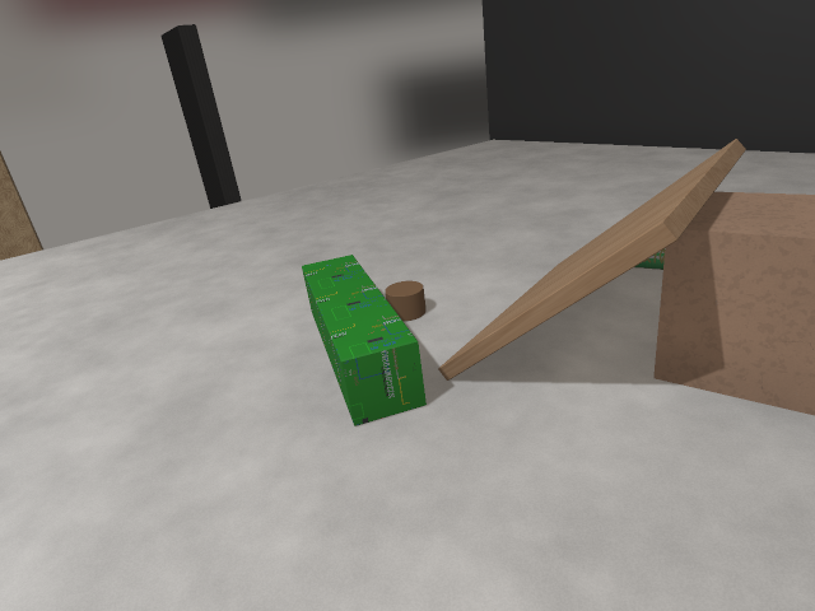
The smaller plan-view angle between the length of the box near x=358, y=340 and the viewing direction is 15°.
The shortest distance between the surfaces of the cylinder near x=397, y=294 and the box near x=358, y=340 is 1.3 centimetres.
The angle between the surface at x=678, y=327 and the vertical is 0°.
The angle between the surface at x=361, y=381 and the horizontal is 90°.
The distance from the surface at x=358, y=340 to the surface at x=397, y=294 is 10.8 centimetres.
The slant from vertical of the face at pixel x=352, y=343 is 90°.
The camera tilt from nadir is 65°.
